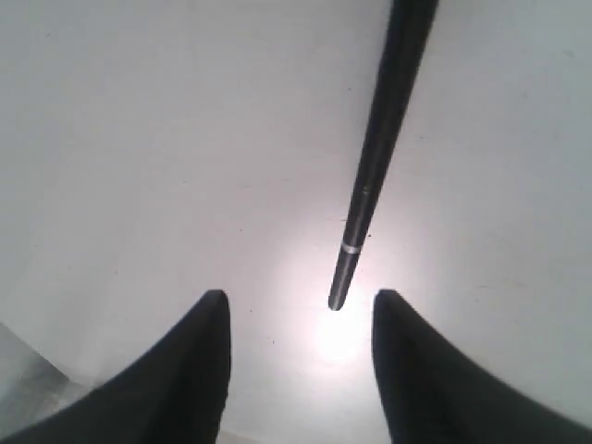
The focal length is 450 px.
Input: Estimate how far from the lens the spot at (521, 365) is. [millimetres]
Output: ~291 mm
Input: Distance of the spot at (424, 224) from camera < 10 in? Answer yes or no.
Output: Yes
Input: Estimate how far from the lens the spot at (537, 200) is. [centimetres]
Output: ~18.5 cm
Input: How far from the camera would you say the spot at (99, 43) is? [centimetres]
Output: ~18.5 cm
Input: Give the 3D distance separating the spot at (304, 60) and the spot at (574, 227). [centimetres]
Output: ~13.1 cm
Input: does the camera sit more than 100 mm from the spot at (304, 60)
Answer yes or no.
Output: Yes
